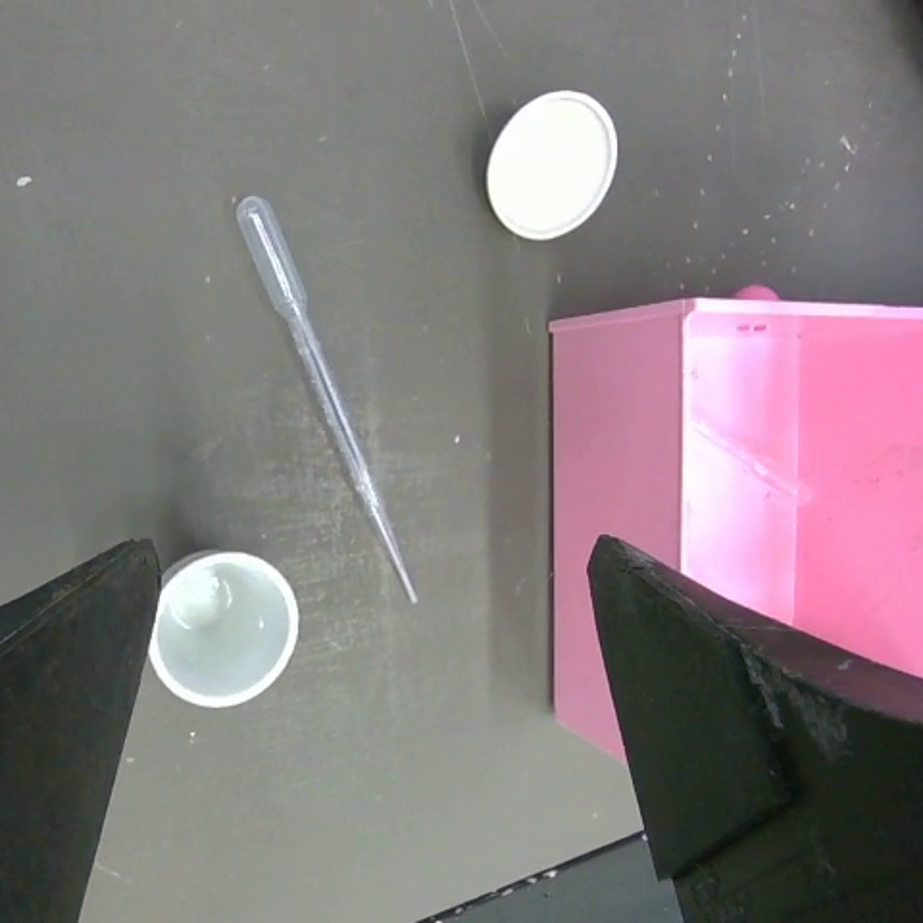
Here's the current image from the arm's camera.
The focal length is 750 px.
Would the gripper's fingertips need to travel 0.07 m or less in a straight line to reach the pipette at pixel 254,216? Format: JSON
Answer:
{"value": false}
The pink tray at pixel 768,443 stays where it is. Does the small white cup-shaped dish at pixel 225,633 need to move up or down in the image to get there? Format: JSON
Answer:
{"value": "up"}
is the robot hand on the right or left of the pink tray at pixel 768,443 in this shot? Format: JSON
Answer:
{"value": "left"}
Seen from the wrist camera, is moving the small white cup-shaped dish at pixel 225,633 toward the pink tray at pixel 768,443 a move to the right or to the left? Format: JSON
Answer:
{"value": "right"}
